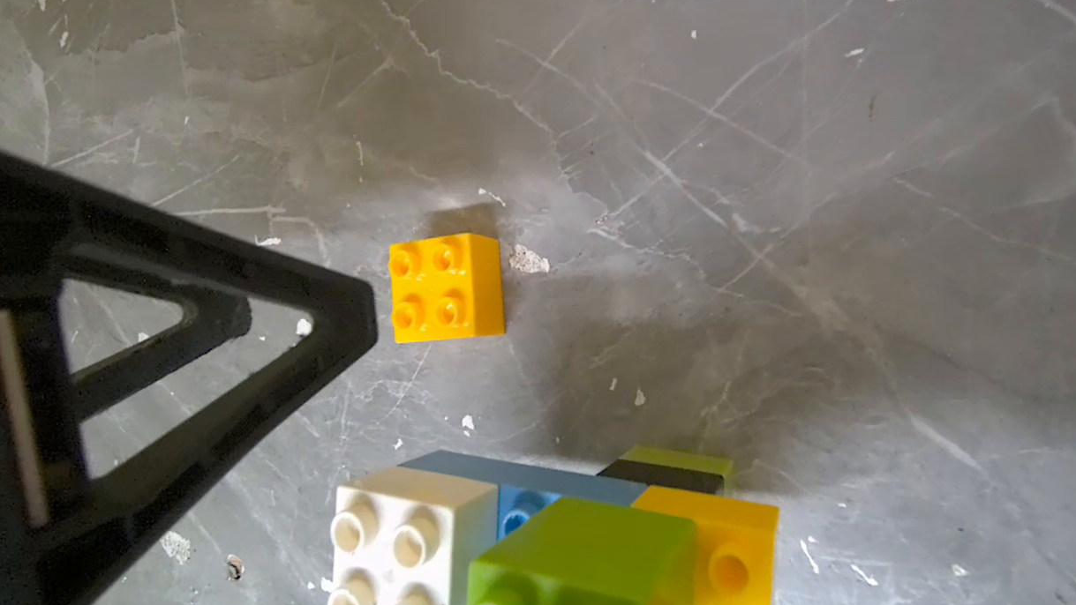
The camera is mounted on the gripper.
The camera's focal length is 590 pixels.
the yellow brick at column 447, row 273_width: 3 centimeters
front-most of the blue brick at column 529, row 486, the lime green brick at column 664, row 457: the blue brick
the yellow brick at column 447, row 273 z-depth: 18 centimeters
